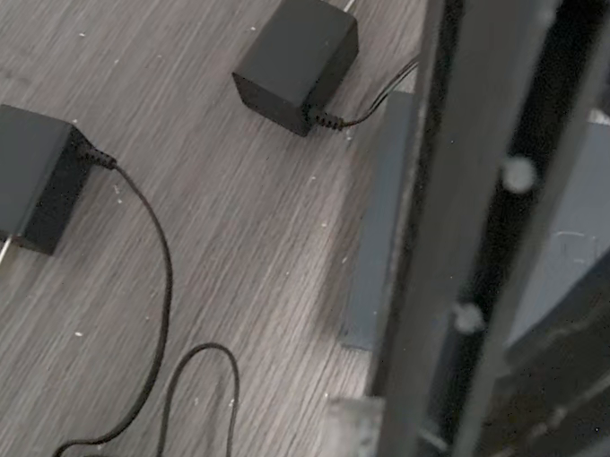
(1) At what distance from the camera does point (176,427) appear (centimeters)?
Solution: approx. 24 centimeters
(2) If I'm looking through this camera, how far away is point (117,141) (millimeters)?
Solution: approx. 289 millimeters
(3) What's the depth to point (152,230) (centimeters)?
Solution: approx. 27 centimeters
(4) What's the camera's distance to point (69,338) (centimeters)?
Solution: approx. 26 centimeters
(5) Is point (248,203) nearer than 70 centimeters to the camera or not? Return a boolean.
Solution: true
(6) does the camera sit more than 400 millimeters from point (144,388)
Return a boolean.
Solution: false
